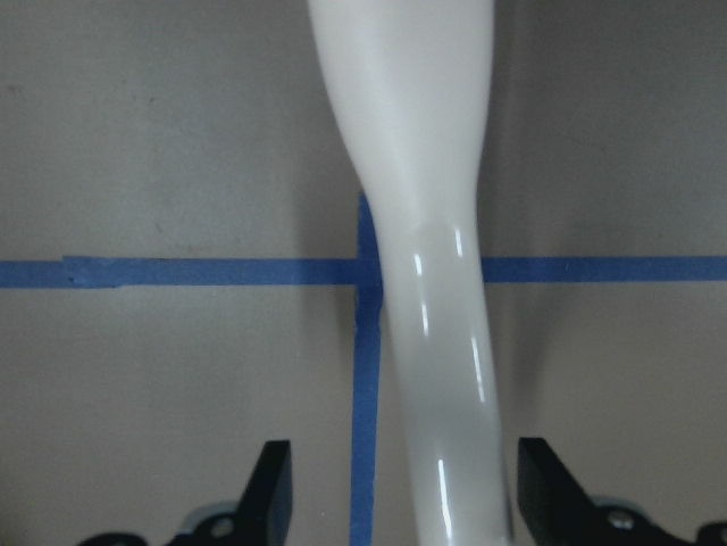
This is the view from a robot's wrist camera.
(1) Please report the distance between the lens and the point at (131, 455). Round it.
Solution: 20 cm.
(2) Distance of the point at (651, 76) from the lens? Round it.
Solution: 17 cm.
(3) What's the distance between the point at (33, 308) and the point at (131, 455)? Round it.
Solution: 7 cm.
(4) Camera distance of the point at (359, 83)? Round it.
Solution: 11 cm.
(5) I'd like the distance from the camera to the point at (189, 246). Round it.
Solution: 17 cm.
